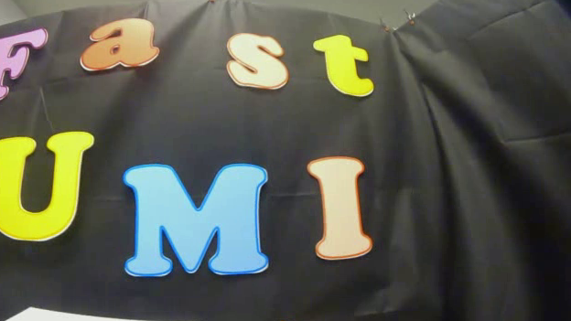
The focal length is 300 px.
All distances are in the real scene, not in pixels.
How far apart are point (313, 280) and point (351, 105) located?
0.584 m

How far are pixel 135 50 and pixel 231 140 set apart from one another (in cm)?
41.2

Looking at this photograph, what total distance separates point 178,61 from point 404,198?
77.3 centimetres

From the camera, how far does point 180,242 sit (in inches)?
24.34

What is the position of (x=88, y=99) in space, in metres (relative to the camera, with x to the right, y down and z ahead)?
(-0.492, -0.207, 0.626)

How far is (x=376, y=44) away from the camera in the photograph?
1.013 meters

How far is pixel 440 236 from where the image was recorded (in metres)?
0.750

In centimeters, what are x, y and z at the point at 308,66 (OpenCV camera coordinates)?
(9.1, -33.7, 89.2)

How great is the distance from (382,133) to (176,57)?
0.652 metres

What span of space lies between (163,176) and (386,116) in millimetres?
700

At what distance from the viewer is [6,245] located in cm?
44.0

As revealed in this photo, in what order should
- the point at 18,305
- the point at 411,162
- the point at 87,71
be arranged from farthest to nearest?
1. the point at 411,162
2. the point at 87,71
3. the point at 18,305

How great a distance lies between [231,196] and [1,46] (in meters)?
0.968

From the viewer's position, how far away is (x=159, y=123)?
67.8 cm

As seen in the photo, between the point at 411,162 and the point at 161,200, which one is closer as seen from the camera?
the point at 161,200

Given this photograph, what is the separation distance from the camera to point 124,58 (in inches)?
27.27

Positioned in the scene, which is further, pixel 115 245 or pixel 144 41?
pixel 144 41

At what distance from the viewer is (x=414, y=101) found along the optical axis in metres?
0.906

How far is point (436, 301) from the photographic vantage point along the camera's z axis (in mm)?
693

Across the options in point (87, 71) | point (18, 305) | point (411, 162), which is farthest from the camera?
point (411, 162)

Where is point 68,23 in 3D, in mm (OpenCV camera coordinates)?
(-642, -569, 675)

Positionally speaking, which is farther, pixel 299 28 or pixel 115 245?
pixel 299 28

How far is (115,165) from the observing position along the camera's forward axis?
61.2 cm
